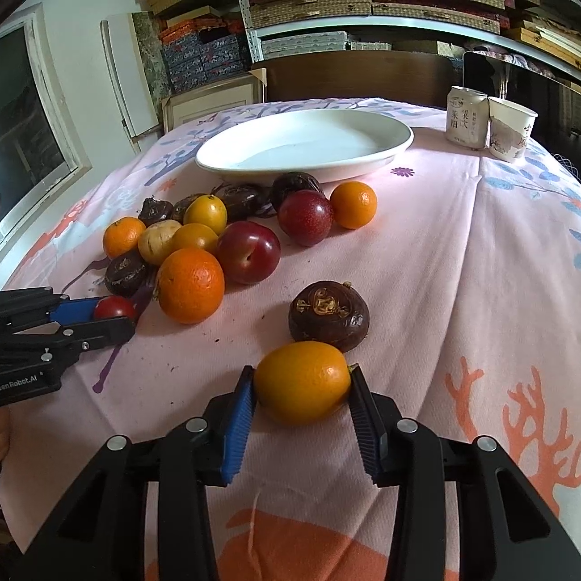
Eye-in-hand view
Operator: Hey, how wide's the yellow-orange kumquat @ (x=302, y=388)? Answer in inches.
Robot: 1.6
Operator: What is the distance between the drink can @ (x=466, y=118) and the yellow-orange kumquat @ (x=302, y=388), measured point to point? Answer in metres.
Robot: 0.396
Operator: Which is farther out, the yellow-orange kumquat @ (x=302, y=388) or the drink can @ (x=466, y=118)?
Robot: drink can
